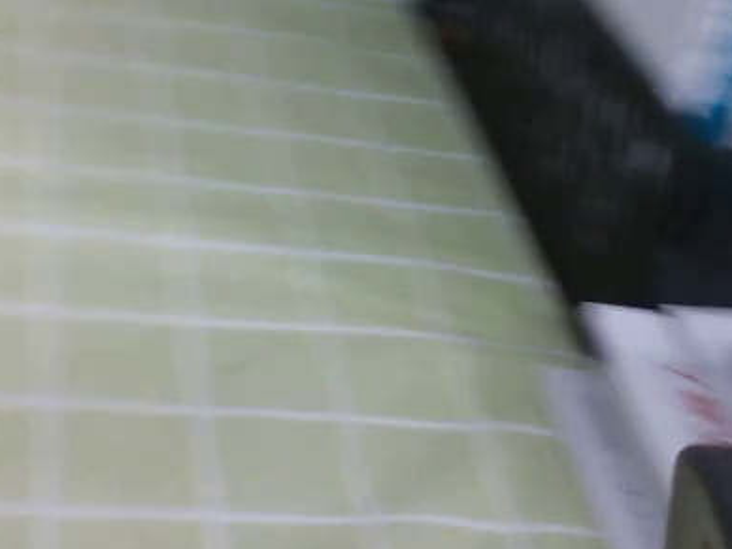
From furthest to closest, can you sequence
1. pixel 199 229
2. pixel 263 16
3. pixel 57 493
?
pixel 263 16 → pixel 199 229 → pixel 57 493

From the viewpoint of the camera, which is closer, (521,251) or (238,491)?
(238,491)

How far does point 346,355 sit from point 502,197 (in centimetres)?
14.2

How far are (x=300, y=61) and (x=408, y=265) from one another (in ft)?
0.50

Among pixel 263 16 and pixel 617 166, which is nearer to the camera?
pixel 617 166

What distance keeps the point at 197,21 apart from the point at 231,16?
21 millimetres

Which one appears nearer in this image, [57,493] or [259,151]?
[57,493]

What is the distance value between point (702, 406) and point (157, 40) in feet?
0.99

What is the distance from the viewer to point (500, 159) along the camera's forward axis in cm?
53.4

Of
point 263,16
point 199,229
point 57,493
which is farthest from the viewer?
point 263,16

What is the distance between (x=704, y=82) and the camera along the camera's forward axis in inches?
16.39

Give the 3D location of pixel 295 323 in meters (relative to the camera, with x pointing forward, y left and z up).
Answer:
(0.422, 0.026, -0.018)

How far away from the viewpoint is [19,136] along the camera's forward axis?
0.46 metres

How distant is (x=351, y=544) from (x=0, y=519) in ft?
0.34

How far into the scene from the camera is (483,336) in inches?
17.56

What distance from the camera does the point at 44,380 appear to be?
1.211ft

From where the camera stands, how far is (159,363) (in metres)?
0.39

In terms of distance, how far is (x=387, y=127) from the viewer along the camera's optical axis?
1.779ft

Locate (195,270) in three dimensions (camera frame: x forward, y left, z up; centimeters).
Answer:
(42.9, 6.4, 0.1)

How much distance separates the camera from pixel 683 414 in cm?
40.2

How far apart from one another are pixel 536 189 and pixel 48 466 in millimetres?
248

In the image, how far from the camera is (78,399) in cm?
36.7

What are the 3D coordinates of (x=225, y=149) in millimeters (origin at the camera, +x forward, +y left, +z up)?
(492, 61, 54)
